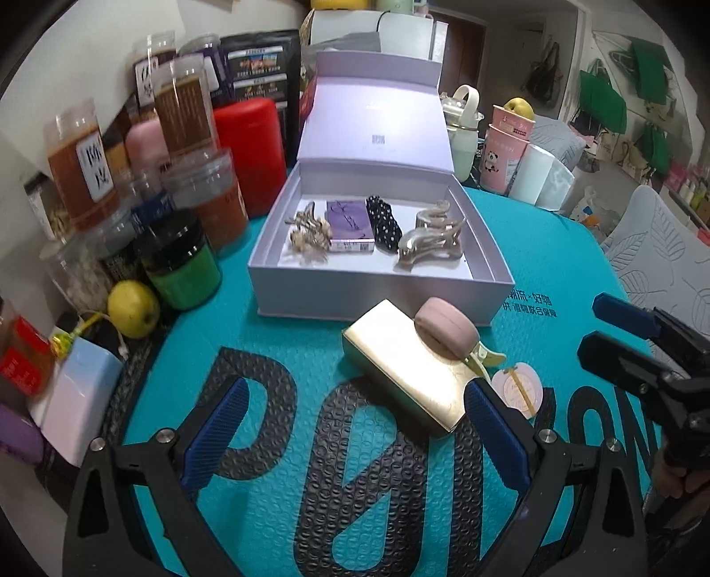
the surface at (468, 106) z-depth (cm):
33.6
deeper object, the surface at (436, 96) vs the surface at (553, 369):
surface at (436, 96)
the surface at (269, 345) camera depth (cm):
22.0
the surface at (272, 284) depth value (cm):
20.9
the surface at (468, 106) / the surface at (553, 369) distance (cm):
40.8
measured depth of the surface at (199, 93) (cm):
17.4
